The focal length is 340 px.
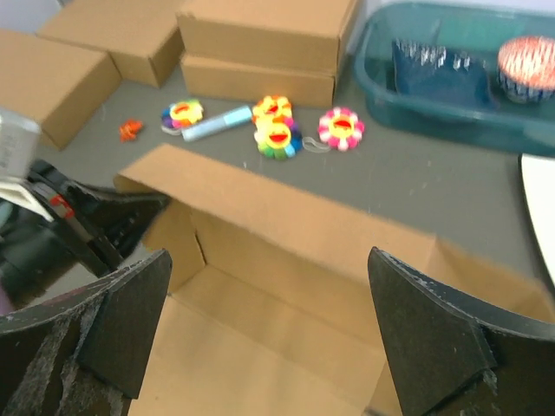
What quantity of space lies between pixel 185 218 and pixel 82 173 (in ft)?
0.89

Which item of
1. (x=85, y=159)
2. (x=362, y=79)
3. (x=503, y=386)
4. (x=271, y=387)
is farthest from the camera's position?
(x=85, y=159)

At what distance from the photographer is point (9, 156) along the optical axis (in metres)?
0.21

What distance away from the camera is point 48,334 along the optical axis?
0.07 m

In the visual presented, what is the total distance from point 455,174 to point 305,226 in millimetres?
332

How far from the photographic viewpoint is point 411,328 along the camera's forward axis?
4.09 inches

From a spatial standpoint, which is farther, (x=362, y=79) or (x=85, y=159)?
(x=85, y=159)

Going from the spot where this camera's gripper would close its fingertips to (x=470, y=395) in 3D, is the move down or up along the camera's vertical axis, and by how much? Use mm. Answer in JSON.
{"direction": "down", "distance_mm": 20}

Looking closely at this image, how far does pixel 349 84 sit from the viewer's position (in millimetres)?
594

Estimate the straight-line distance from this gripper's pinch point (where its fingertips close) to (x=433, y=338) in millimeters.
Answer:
76

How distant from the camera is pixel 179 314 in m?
0.41

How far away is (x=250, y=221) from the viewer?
268 millimetres

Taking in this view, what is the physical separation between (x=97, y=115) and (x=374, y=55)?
1.633 ft

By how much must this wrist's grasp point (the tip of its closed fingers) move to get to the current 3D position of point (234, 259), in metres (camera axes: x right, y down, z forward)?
(-0.047, 0.037, 0.254)

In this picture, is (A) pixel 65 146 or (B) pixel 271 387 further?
(A) pixel 65 146

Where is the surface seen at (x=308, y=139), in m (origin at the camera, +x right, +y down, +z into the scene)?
(0.049, -0.114, 0.541)

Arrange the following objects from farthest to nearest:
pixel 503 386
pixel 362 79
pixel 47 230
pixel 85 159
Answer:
pixel 85 159, pixel 362 79, pixel 47 230, pixel 503 386

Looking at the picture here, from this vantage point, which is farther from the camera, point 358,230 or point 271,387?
point 271,387

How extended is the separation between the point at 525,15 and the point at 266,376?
0.66 meters

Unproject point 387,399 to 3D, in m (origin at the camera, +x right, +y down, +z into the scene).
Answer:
(0.114, 0.197, 0.350)

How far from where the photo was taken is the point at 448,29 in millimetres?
579

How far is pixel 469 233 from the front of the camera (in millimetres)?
444

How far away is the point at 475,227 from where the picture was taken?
448 millimetres

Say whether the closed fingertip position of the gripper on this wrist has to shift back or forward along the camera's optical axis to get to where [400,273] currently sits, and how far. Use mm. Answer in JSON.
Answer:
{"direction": "back", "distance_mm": 34}

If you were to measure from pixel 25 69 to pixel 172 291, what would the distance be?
0.49 metres

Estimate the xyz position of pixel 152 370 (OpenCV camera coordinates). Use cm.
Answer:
(-14.3, 18.3, 38.5)

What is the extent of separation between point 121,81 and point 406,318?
2.275 feet
